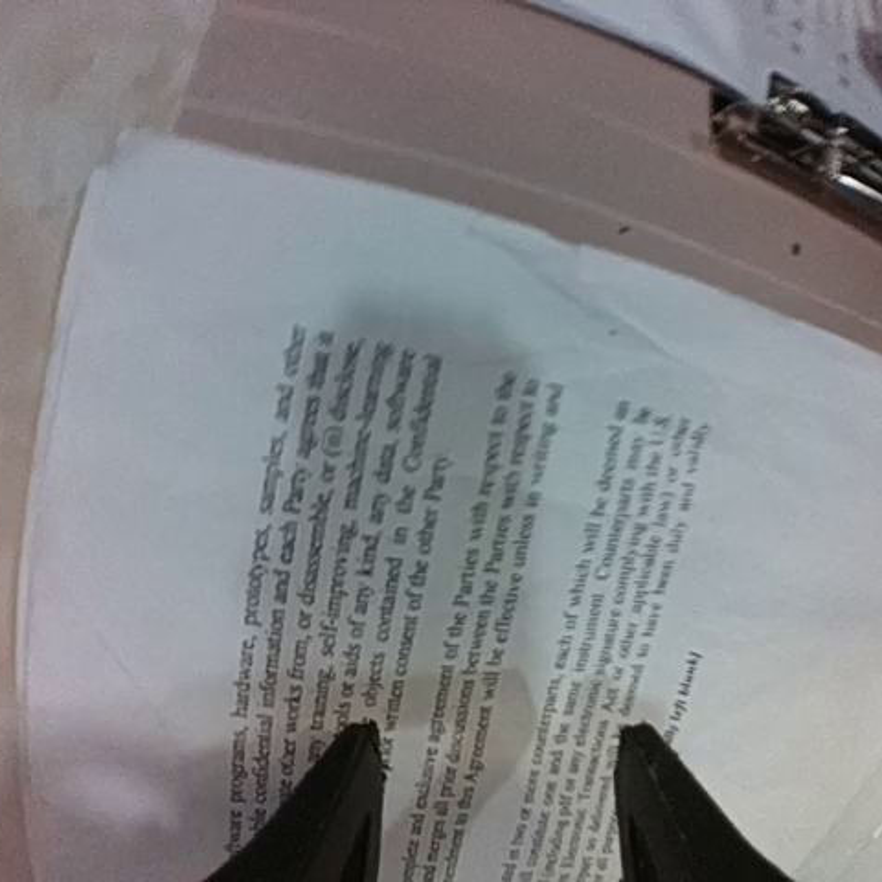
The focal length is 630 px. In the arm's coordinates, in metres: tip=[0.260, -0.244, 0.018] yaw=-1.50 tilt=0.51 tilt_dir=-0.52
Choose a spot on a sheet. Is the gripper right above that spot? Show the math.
Sheet: at (434, 469)
Where the gripper would land: (477, 720)
Offset right in the image ~ -0.008 m
Offset up in the image ~ 0.047 m
Image right, in the arm's axes = (cos(yaw), sin(yaw)) = (cos(-1.50), sin(-1.50)) = (0.071, -0.997)
Image up, in the arm's axes = (-sin(yaw), cos(yaw)) = (0.997, 0.071)
Move = offset right * image right + offset up * image up = -0.008 * (0.071, -0.997) + 0.047 * (0.997, 0.071) = (0.046, 0.011) m
Goal = tip + move = (0.260, -0.244) + (0.046, 0.011) = (0.306, -0.233) m
Distance to move = sqrt(0.046**2 + 0.011**2) = 0.047 m
Lined up (within 0.02 m)? 0.047 >= 0.02, so no
